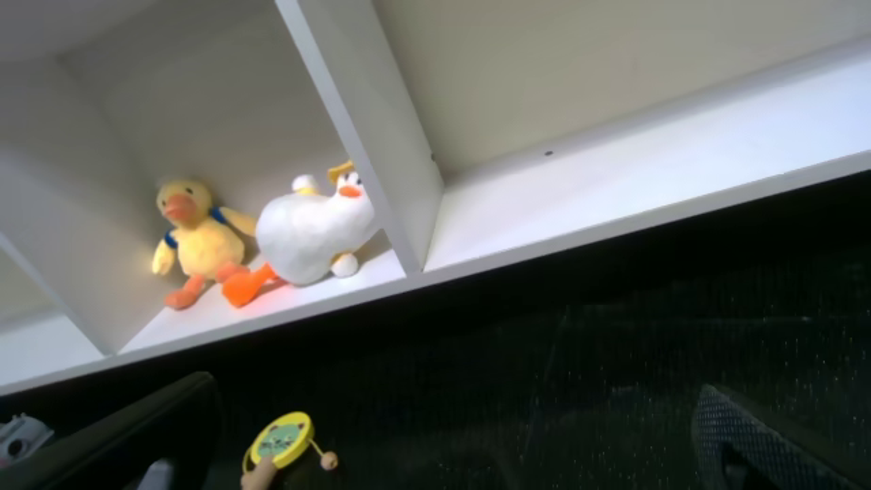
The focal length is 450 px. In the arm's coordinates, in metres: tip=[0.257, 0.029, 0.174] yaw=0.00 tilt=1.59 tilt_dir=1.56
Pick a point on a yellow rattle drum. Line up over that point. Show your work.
Yellow rattle drum: at (285, 443)
Where the gripper would land: below the image
Error right in the image ~ -0.188 m
Error up in the image ~ 0.160 m
Image right, in the arm's axes = (cos(yaw), sin(yaw)) = (cos(0.00), sin(0.00)) = (1.000, 0.000)
Image up, in the arm's axes = (-sin(yaw), cos(yaw)) = (0.000, 1.000)
Move = error right * image right + error up * image up = -0.188 * (1.000, 0.000) + 0.160 * (0.000, 1.000) = (-0.188, 0.160) m
Goal = tip + move = (0.257, 0.029) + (-0.188, 0.160) = (0.069, 0.189) m
Length of the move = sqrt((-0.188)**2 + 0.160**2) = 0.247 m
Lined up already (within 0.02 m)? 0.247 >= 0.02, so no
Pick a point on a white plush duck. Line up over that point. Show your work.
White plush duck: at (313, 227)
Where the gripper would land: below the image
Error right in the image ~ -0.118 m
Error up in the image ~ 0.245 m
Image right, in the arm's axes = (cos(yaw), sin(yaw)) = (cos(0.00), sin(0.00)) = (1.000, 0.000)
Image up, in the arm's axes = (-sin(yaw), cos(yaw)) = (0.000, 1.000)
Move = error right * image right + error up * image up = -0.118 * (1.000, 0.000) + 0.245 * (0.000, 1.000) = (-0.118, 0.245) m
Goal = tip + move = (0.257, 0.029) + (-0.118, 0.245) = (0.139, 0.274) m
Length of the move = sqrt((-0.118)**2 + 0.245**2) = 0.272 m
Lined up already (within 0.02 m)? 0.272 >= 0.02, so no
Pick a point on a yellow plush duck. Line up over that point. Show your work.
Yellow plush duck: at (191, 245)
Where the gripper would land: below the image
Error right in the image ~ -0.281 m
Error up in the image ~ 0.325 m
Image right, in the arm's axes = (cos(yaw), sin(yaw)) = (cos(0.00), sin(0.00)) = (1.000, 0.000)
Image up, in the arm's axes = (-sin(yaw), cos(yaw)) = (0.000, 1.000)
Move = error right * image right + error up * image up = -0.281 * (1.000, 0.000) + 0.325 * (0.000, 1.000) = (-0.281, 0.325) m
Goal = tip + move = (0.257, 0.029) + (-0.281, 0.325) = (-0.024, 0.354) m
Length of the move = sqrt((-0.281)**2 + 0.325**2) = 0.430 m
Lined up already (within 0.02 m)? 0.430 >= 0.02, so no
